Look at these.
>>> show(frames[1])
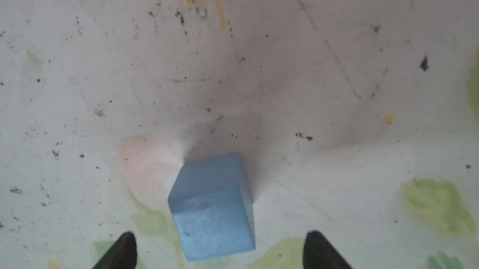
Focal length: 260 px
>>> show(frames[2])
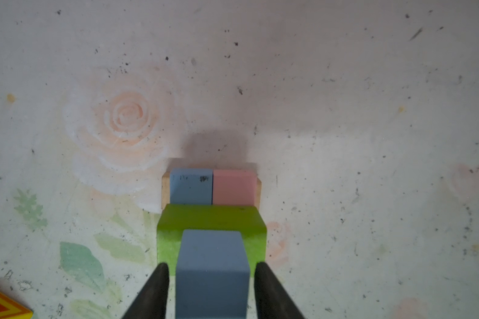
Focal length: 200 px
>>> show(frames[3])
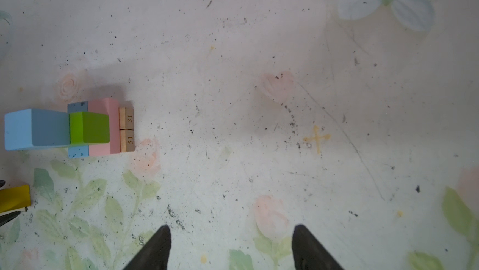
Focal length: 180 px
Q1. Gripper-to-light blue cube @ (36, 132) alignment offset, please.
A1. left 160 mm and up 18 mm

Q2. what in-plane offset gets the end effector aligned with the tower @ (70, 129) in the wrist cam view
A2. left 153 mm and up 8 mm

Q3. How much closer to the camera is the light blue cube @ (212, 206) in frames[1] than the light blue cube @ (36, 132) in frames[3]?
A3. 47 mm

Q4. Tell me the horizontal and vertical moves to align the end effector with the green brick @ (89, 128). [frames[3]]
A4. left 138 mm and up 8 mm

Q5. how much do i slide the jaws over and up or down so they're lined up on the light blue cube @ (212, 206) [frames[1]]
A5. left 2 mm and up 4 mm

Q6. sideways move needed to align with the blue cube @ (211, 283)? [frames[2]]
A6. right 1 mm

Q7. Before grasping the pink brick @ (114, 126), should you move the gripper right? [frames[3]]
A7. no

